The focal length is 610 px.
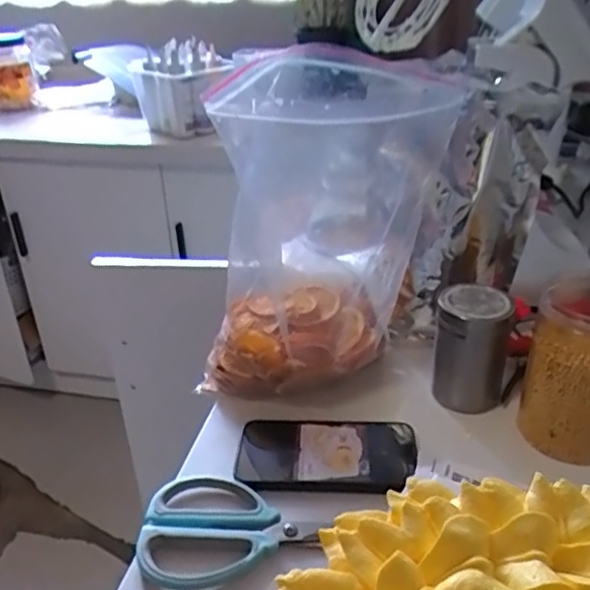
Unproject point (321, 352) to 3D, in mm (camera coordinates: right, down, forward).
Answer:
(24, 52, 554)

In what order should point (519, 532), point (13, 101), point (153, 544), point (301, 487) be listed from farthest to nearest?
1. point (13, 101)
2. point (301, 487)
3. point (153, 544)
4. point (519, 532)

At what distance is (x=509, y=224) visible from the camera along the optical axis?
2.025ft

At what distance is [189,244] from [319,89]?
3.177 feet

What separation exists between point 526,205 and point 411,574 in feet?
1.748

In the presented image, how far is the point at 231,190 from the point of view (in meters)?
1.335

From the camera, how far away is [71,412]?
5.764 ft

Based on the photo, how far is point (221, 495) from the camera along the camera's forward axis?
478mm

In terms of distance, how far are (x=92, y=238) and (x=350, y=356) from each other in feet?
3.619

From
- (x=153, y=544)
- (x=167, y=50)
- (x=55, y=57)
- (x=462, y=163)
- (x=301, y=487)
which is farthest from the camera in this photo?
(x=55, y=57)

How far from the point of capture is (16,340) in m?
1.679

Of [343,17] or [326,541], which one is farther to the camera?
[343,17]

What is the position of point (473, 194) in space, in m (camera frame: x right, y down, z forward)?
(0.163, -0.092, 0.559)

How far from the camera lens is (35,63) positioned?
180.5 cm

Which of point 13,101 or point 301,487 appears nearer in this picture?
point 301,487

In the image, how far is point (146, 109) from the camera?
1389 millimetres

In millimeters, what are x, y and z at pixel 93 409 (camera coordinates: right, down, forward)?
(-576, 328, 1753)

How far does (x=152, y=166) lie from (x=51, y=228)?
12.69 inches

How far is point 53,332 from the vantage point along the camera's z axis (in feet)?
5.526

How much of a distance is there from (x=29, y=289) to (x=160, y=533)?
4.488 ft

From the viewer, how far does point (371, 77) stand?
0.521 meters

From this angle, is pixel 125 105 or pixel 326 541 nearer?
pixel 326 541

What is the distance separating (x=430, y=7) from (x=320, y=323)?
2.075 ft
